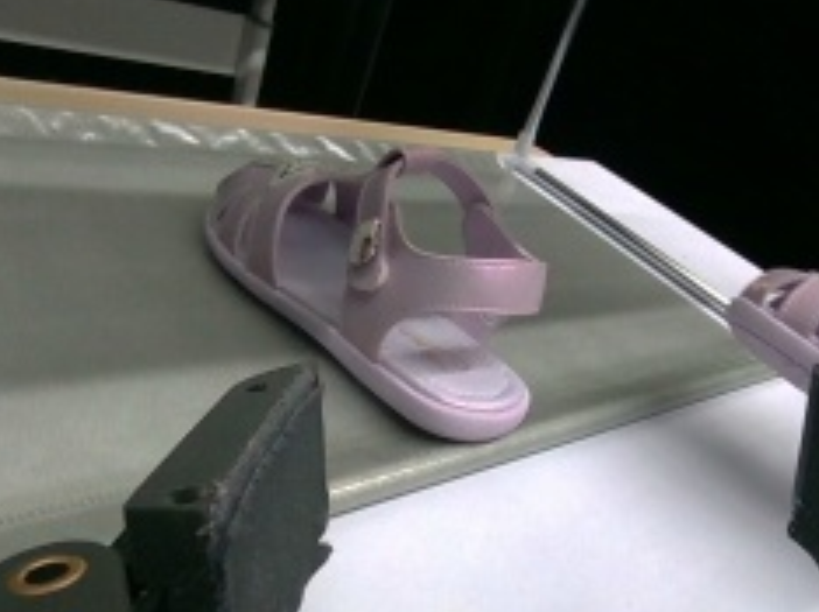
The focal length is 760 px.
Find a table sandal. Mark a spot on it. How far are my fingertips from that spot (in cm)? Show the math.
Where the fingertips would meet: at (561, 414), depth: about 11.4 cm
Table sandal: at (400, 306), depth: about 24.4 cm
Forward = object depth - fingertip depth = 24.4 - 11.4 = 13.0 cm
Right of the fingertips: about -4.0 cm
Down from the fingertips: about -2.6 cm
Total distance = sqrt(forward^2 + right^2 + down^2) = sqrt(13.0^2 + (-4.0)^2 + (-2.6)^2) = 13.8 cm
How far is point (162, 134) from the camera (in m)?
0.378
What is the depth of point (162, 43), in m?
1.720
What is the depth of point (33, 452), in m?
0.197
